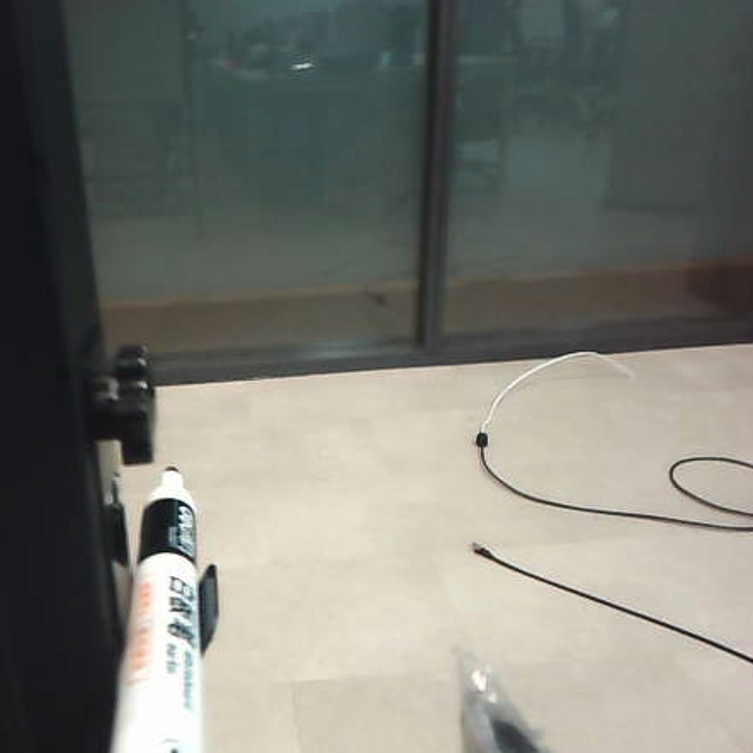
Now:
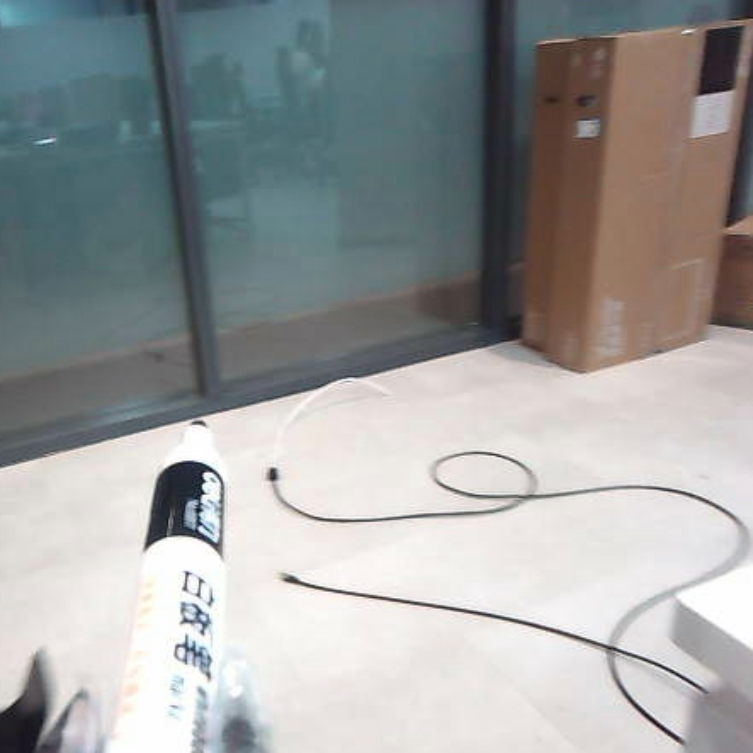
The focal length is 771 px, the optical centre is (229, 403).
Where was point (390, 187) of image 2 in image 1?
[680, 144]
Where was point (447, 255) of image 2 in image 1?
[736, 230]
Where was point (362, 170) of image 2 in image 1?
[650, 121]
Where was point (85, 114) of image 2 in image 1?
[348, 38]
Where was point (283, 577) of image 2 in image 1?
[474, 548]
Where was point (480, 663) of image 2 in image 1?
[686, 689]
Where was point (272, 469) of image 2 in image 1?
[482, 435]
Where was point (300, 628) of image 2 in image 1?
[484, 604]
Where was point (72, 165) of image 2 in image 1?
[325, 91]
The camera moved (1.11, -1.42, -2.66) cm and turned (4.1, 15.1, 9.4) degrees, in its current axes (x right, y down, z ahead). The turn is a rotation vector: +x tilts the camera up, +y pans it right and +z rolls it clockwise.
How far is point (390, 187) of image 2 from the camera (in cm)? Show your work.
In image 1: (680, 144)
Lens distortion: small
Corrected for the turn = (680, 144) rotated by (-4.1, -15.1, -9.4) degrees = (396, 180)
Parallax in y = 180 - 187 = -7 px, too small to triangulate
Depth by eye ≈ 248.5 cm
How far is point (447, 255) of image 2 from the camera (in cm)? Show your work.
In image 1: (736, 230)
Lens distortion: small
Corrected for the turn = (736, 230) rotated by (-4.1, -15.1, -9.4) degrees = (454, 249)
Parallax in x = 454 - 447 = 7 px, too small to triangulate
Depth by eye ≈ 265.3 cm
